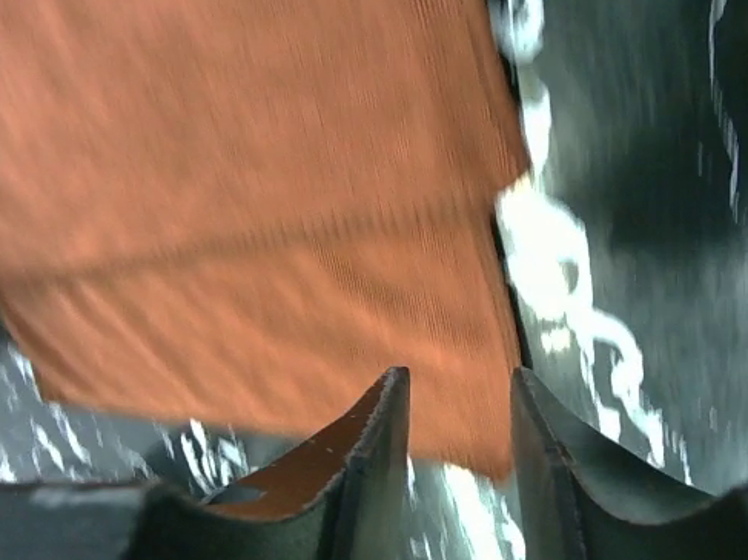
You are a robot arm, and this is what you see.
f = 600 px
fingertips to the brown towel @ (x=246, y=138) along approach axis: 87 mm
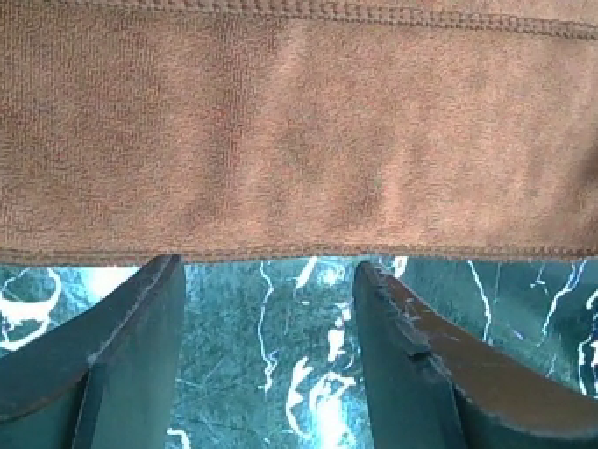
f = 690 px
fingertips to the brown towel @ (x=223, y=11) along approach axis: 100 mm
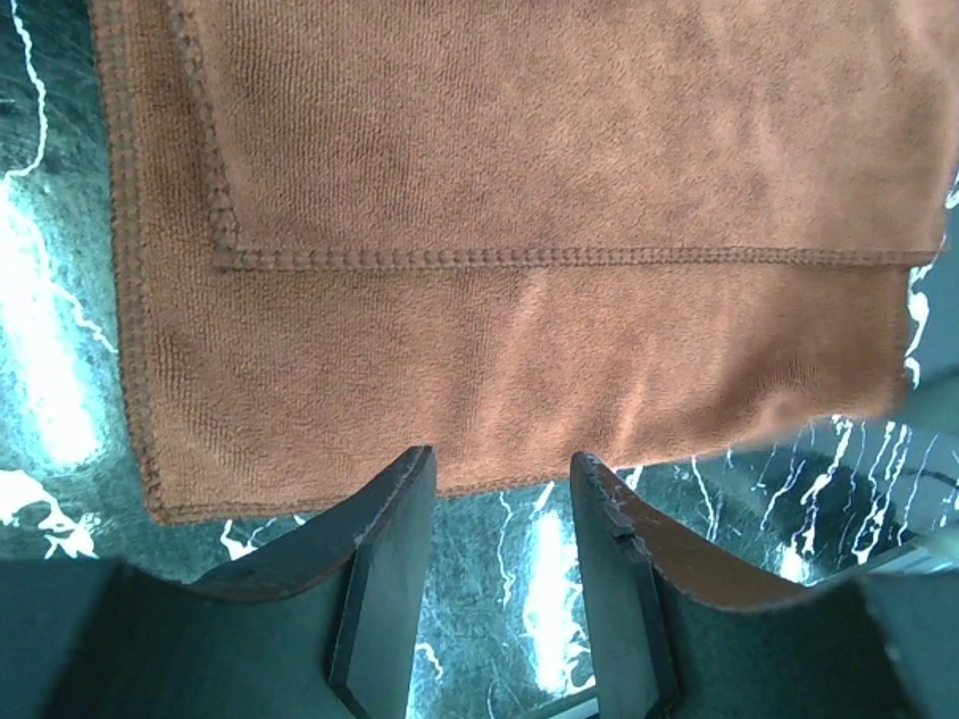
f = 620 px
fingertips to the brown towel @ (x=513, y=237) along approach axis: 82 mm
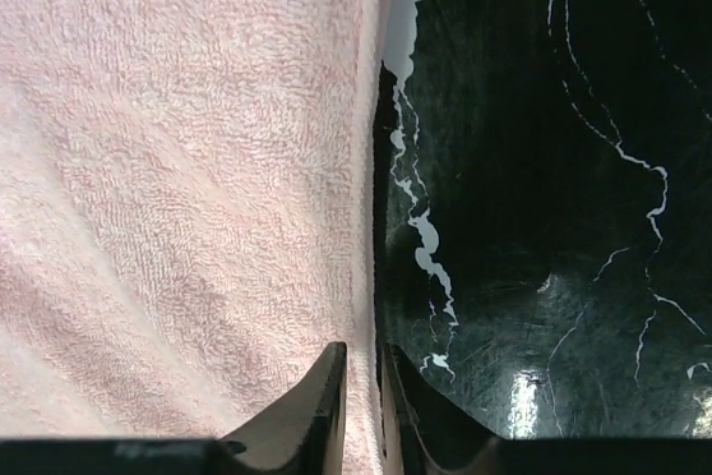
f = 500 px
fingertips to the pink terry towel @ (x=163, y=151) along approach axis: 36 mm
